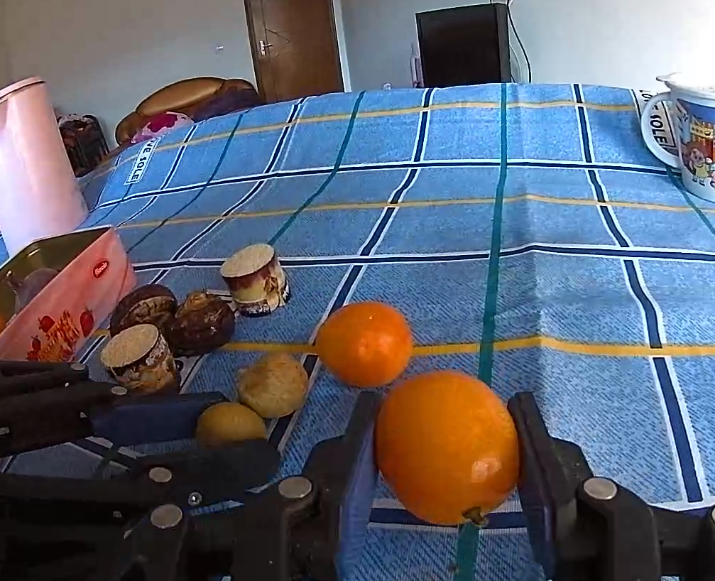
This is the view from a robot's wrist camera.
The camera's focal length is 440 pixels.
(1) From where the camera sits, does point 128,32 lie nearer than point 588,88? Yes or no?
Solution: No
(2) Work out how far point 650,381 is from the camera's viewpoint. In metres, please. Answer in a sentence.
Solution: The distance between the camera and point 650,381 comes out to 0.14 m.
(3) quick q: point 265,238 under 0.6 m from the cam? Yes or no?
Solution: Yes
